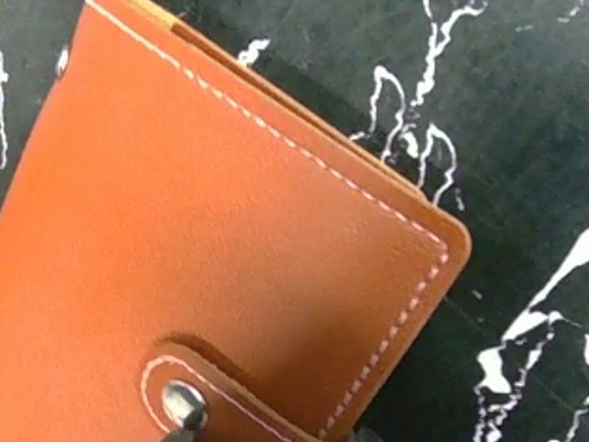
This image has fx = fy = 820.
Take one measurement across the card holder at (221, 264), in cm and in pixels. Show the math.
Actual size ≈ 7.8 cm
Edge pixels: (5, 203), (344, 437)
Apparent size = √((344 - 5)² + (437 - 203)²) = 412 px
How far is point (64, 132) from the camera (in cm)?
14.5
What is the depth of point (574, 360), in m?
0.132
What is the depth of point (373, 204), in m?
0.128
